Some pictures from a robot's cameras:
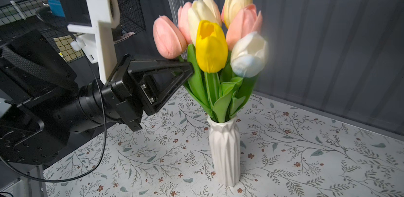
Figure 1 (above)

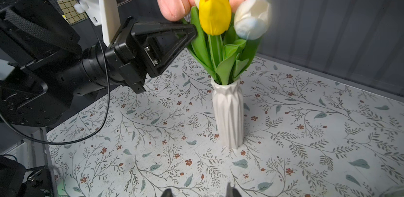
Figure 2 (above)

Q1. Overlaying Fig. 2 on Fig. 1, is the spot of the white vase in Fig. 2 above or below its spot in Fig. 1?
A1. above

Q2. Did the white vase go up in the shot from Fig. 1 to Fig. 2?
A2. yes

